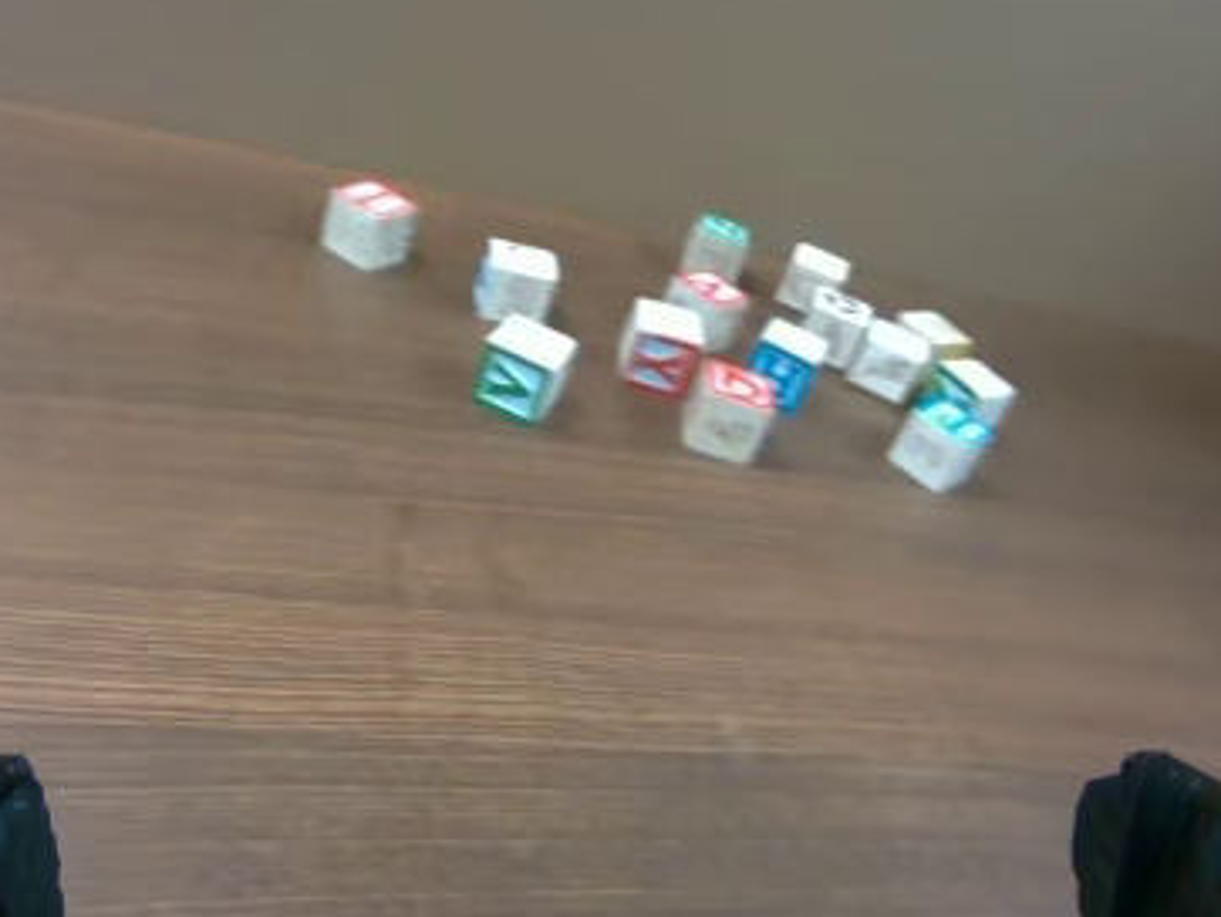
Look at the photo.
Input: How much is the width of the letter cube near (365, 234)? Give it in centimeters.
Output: Maybe 4.3 cm.
